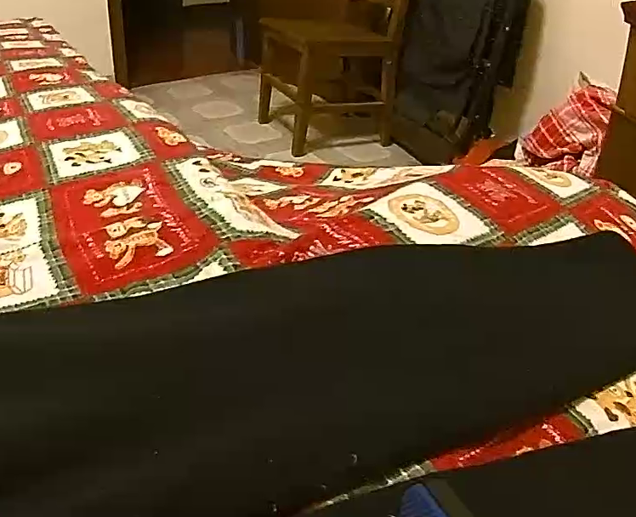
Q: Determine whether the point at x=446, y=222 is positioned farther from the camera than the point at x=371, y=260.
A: Yes
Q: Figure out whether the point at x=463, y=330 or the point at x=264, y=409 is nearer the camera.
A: The point at x=264, y=409
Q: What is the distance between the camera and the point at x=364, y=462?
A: 20.3 cm
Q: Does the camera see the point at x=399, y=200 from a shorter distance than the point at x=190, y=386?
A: No
